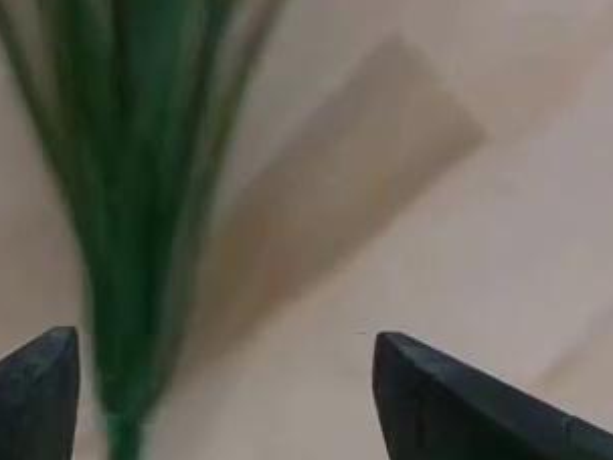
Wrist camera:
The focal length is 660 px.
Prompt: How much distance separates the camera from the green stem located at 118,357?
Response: 0.128 m.

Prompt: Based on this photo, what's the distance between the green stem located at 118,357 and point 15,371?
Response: 0.048 m.

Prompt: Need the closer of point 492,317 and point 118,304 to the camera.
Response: Point 118,304.

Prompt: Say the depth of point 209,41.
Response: 0.129 m.

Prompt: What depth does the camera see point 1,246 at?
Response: 0.121 m.

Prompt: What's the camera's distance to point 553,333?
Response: 0.166 m.

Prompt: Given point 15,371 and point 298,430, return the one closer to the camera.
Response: Point 15,371.

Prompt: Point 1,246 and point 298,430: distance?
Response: 0.076 m.

